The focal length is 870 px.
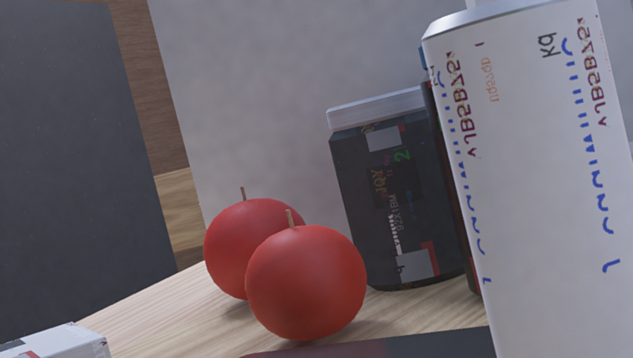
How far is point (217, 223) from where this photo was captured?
23.54 inches

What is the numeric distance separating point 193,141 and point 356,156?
0.809 ft

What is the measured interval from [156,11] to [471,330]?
455mm

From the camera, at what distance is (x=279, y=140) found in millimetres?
682

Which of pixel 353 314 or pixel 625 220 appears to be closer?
pixel 625 220

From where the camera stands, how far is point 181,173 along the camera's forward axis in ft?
8.336

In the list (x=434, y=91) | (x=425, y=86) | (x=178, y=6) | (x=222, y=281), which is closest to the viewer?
(x=434, y=91)

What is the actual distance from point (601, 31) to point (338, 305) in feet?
0.753

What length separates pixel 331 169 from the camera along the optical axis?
0.658 m

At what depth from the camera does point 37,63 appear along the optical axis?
121.3 cm

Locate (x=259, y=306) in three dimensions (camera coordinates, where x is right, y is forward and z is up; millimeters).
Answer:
(-30, 449, -66)

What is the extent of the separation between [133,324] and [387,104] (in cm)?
27.0

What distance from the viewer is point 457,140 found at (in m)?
0.257

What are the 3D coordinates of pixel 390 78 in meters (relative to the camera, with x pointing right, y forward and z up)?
(0.052, 0.614, 0.071)

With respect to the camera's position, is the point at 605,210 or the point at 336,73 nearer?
the point at 605,210

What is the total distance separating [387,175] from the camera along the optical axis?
0.518m

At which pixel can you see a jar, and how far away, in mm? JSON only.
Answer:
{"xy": [394, 191], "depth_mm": 518}

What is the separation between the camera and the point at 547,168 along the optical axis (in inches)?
9.53
